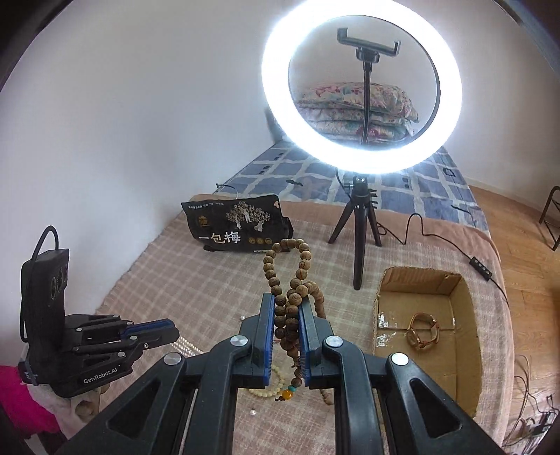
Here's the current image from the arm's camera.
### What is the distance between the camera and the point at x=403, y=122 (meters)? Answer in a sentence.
The depth is 0.783 m.

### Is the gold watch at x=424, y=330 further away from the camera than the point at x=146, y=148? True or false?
false

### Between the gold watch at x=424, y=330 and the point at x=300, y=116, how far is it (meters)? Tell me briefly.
Straight line: 0.382 m.

